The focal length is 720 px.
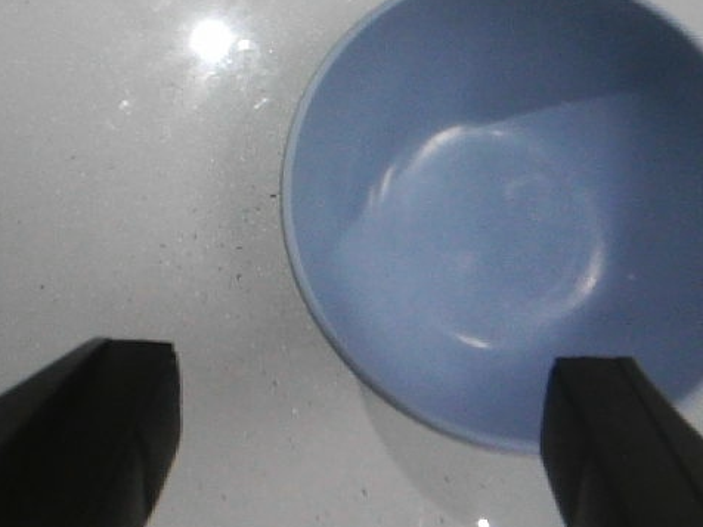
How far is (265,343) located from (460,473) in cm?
7.7

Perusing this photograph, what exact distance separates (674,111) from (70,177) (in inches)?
7.97

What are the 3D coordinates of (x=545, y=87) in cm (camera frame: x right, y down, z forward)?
(6.5, -5.8, 23.7)

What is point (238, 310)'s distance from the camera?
0.250m

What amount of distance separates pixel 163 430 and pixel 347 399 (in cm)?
14.4

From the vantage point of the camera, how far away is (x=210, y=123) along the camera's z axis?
262 mm

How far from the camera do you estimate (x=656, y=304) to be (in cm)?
21.9

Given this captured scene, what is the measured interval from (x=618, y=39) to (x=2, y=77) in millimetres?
214

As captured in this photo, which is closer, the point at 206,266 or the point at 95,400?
the point at 95,400

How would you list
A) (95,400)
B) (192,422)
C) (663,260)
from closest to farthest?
(95,400) < (663,260) < (192,422)

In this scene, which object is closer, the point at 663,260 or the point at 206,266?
the point at 663,260

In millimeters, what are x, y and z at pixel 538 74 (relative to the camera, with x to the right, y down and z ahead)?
(61, -62, 234)

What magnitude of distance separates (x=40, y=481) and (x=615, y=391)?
72 millimetres

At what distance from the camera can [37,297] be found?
25.3cm

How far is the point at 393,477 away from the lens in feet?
0.783

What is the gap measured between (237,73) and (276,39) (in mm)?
20

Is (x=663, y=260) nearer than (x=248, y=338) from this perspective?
Yes

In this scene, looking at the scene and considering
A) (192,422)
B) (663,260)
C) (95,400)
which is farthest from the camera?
(192,422)

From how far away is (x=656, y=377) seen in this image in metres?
0.203

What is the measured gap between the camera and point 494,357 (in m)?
0.244

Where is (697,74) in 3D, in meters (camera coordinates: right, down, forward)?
(0.100, -0.054, 0.205)

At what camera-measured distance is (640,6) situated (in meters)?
0.205

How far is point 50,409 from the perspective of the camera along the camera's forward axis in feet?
0.295
